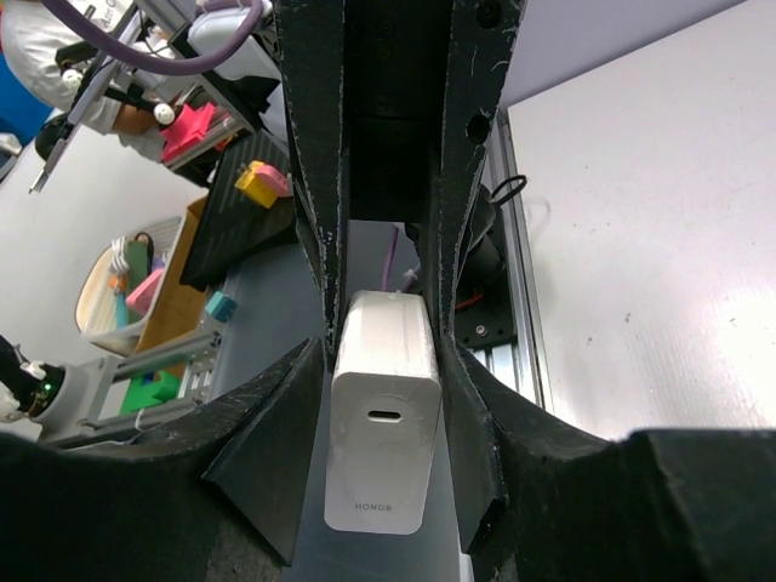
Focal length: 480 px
Q: Report the depth value at the charger seen at (382, 449).
A: About 143 millimeters.
Q: Before I do anything, I need to know how wide the charger seen at (382, 449) is.
A: About 32 millimeters.
Q: What is the longest dimension of the charger seen at (382, 449)?
A: About 81 millimeters.
